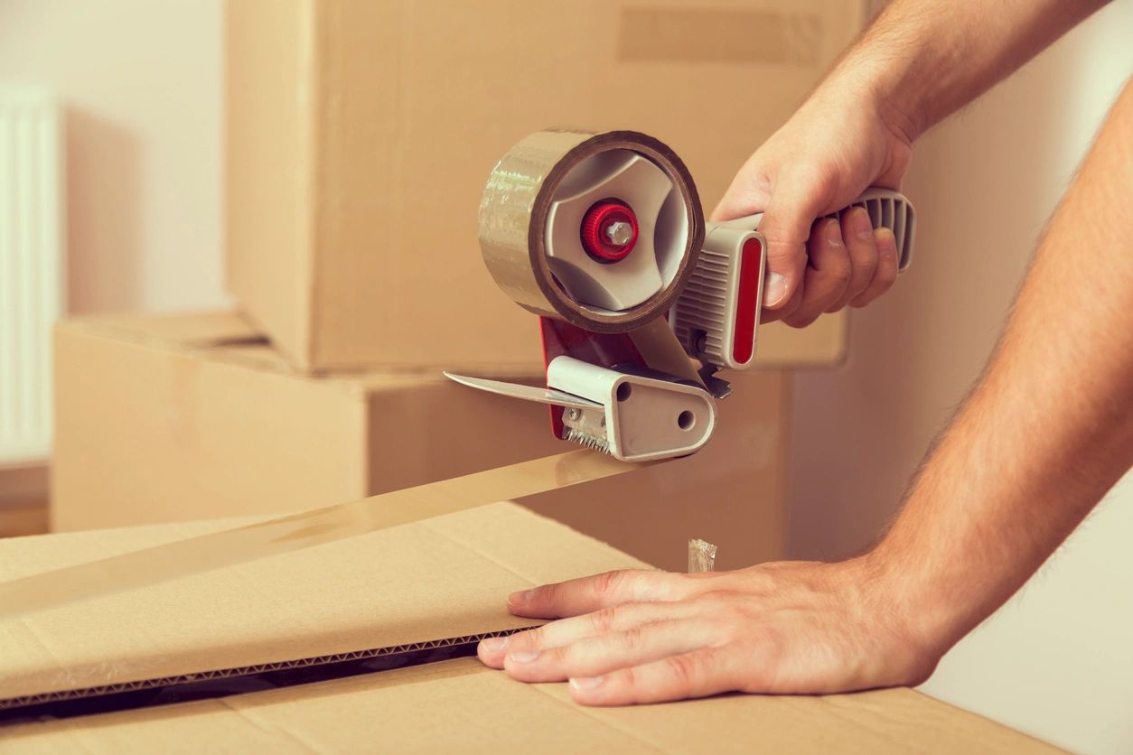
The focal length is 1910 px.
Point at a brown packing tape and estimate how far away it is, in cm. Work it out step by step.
Location: (531, 209)
Endpoints: (482, 205), (699, 253)
Span in the image = √((699 - 482)² + (253 - 205)²) = 222 px
True span ≈ 9.8 cm
Depth = focal length · true span / span in the image = 1910 · 9.8 / 222 = 84.3 cm
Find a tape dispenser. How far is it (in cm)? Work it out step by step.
Location: (632, 286)
Endpoints: (510, 151), (727, 392)
Span in the image = √((727 - 510)² + (392 - 151)²) = 324 px
True span ≈ 14.6 cm
Depth = focal length · true span / span in the image = 1910 · 14.6 / 324 = 86.1 cm
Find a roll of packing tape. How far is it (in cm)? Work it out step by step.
Location: (590, 228)
Endpoints: (482, 207), (699, 248)
Span in the image = √((699 - 482)² + (248 - 207)²) = 221 px
True span ≈ 9.8 cm
Depth = focal length · true span / span in the image = 1910 · 9.8 / 221 = 84.7 cm
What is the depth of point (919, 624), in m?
0.828
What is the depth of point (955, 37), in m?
1.060
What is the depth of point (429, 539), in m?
0.999
